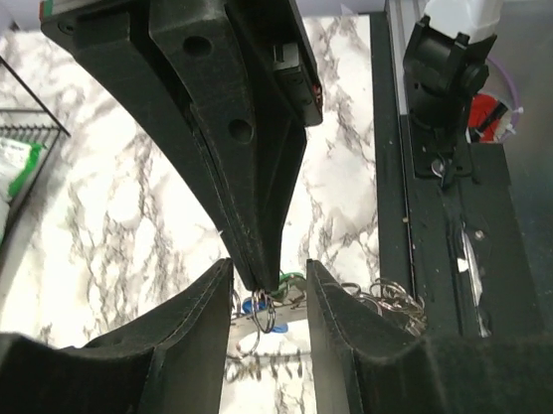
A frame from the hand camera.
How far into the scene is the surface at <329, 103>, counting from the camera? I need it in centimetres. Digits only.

57.8

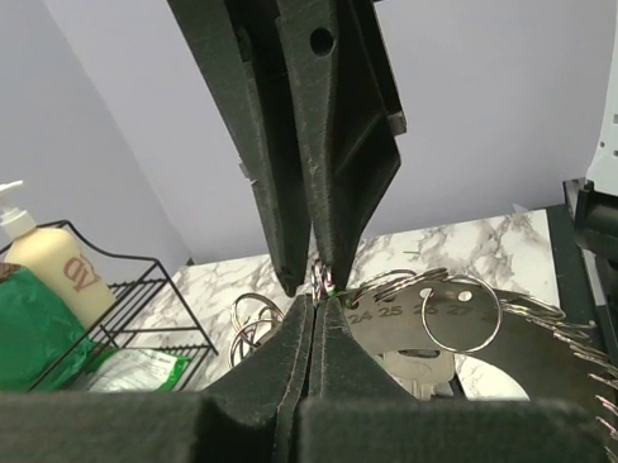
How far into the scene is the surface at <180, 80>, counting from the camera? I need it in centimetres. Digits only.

86.8

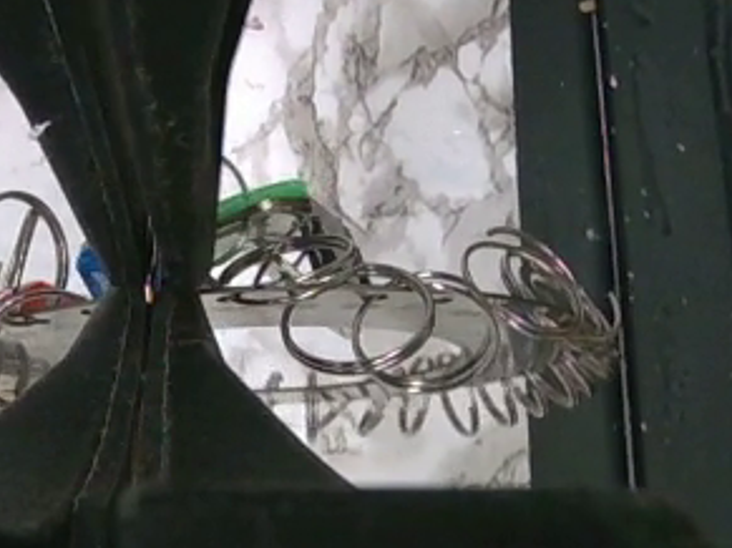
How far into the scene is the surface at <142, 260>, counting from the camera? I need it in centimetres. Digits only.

13.1

